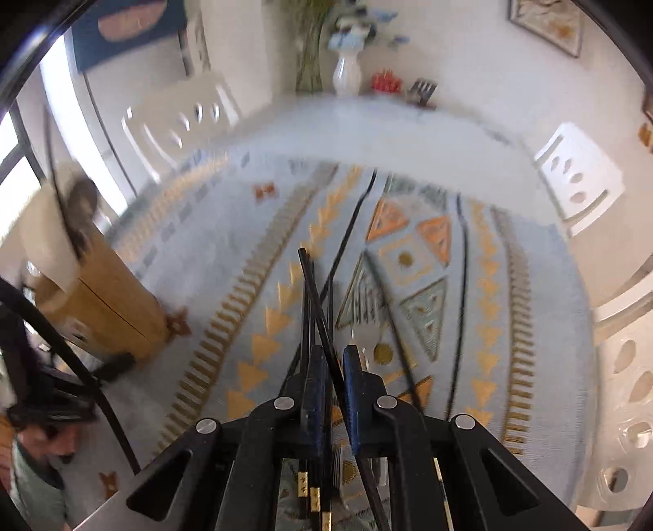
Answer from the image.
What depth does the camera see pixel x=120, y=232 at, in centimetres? 28.8 centimetres
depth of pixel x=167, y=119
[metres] 0.423 metres
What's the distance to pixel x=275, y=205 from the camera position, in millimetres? 286 millimetres
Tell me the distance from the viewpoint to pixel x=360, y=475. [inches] 5.6 inches
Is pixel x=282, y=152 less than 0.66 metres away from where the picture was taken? yes
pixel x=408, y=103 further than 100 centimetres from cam no
